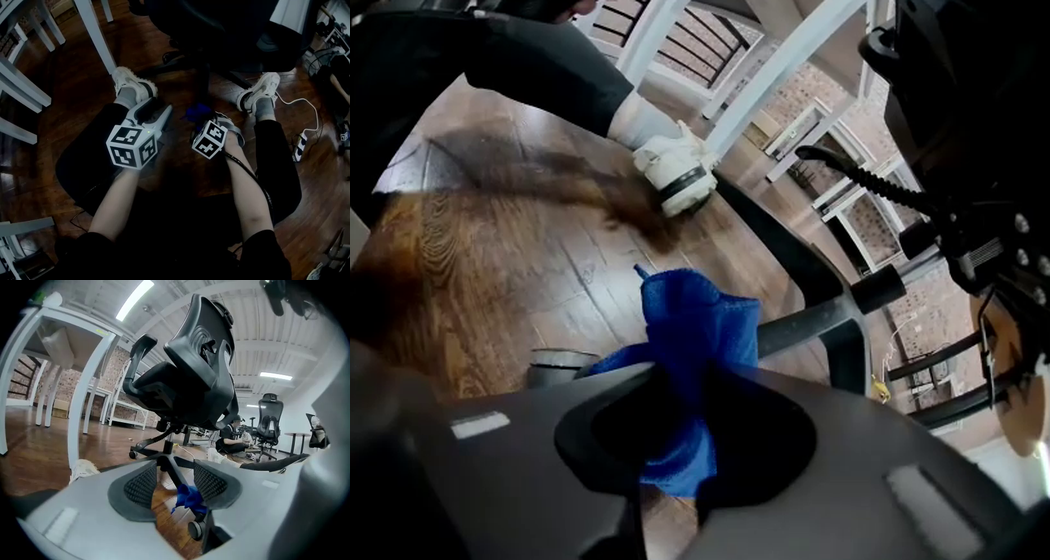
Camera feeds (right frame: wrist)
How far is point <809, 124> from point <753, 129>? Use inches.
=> I'd say 27.6in.
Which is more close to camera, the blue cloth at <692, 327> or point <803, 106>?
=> The blue cloth at <692, 327> is in front.
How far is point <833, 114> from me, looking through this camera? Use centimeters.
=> The depth is 70.0cm.
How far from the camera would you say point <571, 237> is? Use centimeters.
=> It's roughly 21.9cm from the lens.
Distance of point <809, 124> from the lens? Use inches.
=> Its depth is about 63.8in.
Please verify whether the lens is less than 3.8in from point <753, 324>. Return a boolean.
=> False
